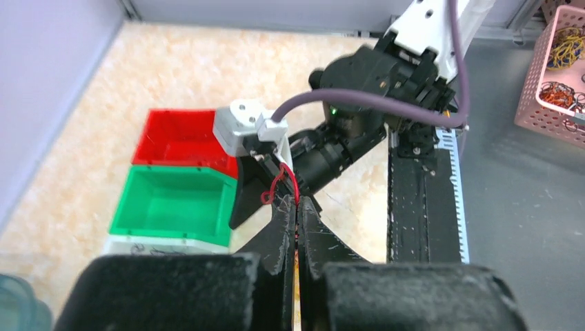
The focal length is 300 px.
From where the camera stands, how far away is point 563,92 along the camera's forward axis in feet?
1.834

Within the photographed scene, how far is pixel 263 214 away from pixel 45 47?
1.937 ft

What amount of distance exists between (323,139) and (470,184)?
0.394m

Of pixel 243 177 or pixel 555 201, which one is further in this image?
pixel 555 201

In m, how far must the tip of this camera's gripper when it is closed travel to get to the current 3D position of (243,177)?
0.190

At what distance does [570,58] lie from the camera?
2.046ft

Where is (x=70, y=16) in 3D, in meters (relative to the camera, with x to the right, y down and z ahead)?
(-0.521, -0.341, 0.675)

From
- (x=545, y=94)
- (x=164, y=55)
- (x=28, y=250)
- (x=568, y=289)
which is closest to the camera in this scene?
(x=568, y=289)

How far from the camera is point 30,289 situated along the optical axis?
0.433 m

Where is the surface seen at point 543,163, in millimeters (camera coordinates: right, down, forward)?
(475, -4, 569)

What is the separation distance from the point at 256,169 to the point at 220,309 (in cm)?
30.2

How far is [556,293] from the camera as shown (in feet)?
1.537

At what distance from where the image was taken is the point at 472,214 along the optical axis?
0.531 m

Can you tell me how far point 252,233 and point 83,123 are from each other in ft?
1.530

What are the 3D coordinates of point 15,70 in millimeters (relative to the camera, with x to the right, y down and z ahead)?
(-549, -185, 575)

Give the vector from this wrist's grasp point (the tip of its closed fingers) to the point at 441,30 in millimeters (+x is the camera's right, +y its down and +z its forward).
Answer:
(142, -152, 140)

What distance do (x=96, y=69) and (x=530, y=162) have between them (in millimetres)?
991

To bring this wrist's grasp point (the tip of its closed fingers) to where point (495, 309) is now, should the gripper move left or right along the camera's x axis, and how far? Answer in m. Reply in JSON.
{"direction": "right", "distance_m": 0.020}

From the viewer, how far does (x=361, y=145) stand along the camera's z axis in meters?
0.312

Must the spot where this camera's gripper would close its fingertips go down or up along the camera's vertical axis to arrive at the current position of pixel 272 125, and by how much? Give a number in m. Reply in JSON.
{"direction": "up", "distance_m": 0.051}

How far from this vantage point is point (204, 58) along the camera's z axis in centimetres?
72.9

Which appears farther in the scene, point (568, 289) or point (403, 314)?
point (568, 289)

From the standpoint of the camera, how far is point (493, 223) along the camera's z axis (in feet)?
1.712

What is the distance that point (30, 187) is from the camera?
58.9cm

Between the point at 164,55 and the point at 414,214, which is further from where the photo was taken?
the point at 164,55

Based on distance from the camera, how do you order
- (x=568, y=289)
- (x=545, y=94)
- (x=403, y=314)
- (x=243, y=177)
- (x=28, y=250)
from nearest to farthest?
(x=403, y=314) → (x=243, y=177) → (x=568, y=289) → (x=28, y=250) → (x=545, y=94)

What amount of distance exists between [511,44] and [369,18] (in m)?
0.348
